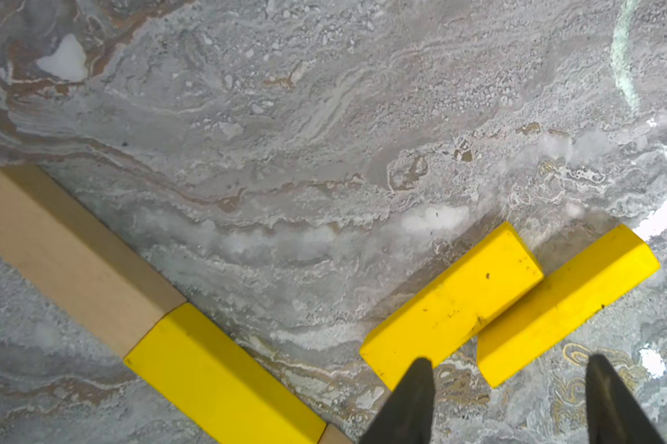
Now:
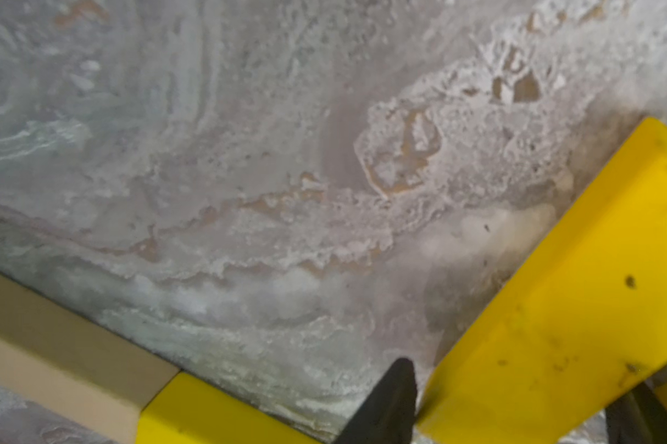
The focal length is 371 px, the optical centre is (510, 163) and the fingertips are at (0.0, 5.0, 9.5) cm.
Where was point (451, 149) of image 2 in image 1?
[431, 174]
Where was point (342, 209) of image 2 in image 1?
[368, 195]
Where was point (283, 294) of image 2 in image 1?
[307, 243]
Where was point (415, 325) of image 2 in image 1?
[382, 270]
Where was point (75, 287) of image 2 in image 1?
[144, 224]
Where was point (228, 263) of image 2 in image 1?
[281, 218]
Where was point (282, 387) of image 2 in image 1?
[266, 319]
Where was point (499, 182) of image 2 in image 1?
[447, 193]
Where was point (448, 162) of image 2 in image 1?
[427, 180]
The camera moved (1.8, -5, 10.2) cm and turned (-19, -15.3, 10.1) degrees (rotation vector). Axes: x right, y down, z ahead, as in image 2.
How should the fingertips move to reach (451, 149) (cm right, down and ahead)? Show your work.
Same point in image 1: (431, 174)
Lens distortion: small
Corrected for the turn = (431, 174) rotated by (19, 15.3, -10.1) degrees = (523, 54)
Shift in y = 54 - 149 = -95 px
Pixels from centre = 54 - 163 = -109 px
Depth = (focal length * move down - pixels from centre * move ahead) / shift = (371 * (-5) - (-109) * 10.2) / (-95) = (-1855 - (-1111.8)) / (-95) = -743.2 / (-95) = 7.8 cm
Right of the camera = (x - centre x) * depth / focal length = (451 - 510) * 7.8 / 371 = -1.2 cm
Down from the camera = (y - centre y) * depth / focal length = (149 - 163) * 7.8 / 371 = -0.3 cm
From the fingertips = (right, down, depth) - fingertips = (-1.2, -0.3, 7.8) - (0.0, 5.0, 9.5) = (-1.2, -5.3, -1.7) cm
Between the fingers? no
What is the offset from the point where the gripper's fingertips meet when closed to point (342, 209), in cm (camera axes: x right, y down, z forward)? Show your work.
Same point in image 1: (368, 195)
Lens distortion: small
Corrected for the turn = (368, 195) rotated by (19, 15.3, -10.1) degrees = (469, 87)
Shift in x = 469 - 342 = 127 px
Pixels from centre = 469 - 510 = -41 px
Depth = (focal length * move right - pixels from centre * move ahead) / shift = (371 * 1.8 - (-41) * 10.2) / 127 = (667.8 - (-418.2)) / 127 = 1086 / 127 = 8.6 cm
Right of the camera = (x - centre x) * depth / focal length = (342 - 510) * 8.6 / 371 = -3.9 cm
Down from the camera = (y - centre y) * depth / focal length = (209 - 163) * 8.6 / 371 = 1.1 cm
From the fingertips = (right, down, depth) - fingertips = (-3.9, 1.1, 8.6) - (0.0, 5.0, 9.5) = (-3.9, -3.9, -0.9) cm
Between the fingers? no
